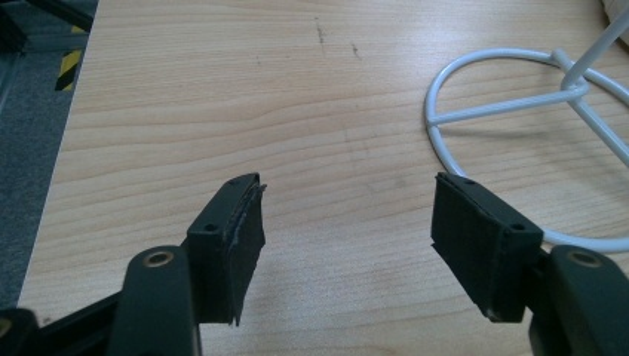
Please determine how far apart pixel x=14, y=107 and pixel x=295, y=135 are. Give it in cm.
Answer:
From pixel x=14, y=107 to pixel x=295, y=135 it is 137.5 cm.
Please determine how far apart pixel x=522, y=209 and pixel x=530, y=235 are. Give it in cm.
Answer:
From pixel x=522, y=209 to pixel x=530, y=235 it is 10.4 cm.
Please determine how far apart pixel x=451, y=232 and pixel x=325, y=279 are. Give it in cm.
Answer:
From pixel x=451, y=232 to pixel x=325, y=279 it is 6.3 cm.
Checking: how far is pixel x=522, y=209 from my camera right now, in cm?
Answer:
Pixel x=522, y=209 has a depth from the camera of 15.7 cm.
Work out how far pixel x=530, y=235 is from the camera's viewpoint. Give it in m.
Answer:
Pixel x=530, y=235 lies at roughly 0.069 m from the camera.
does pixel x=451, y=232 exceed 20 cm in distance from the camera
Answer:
Nope.
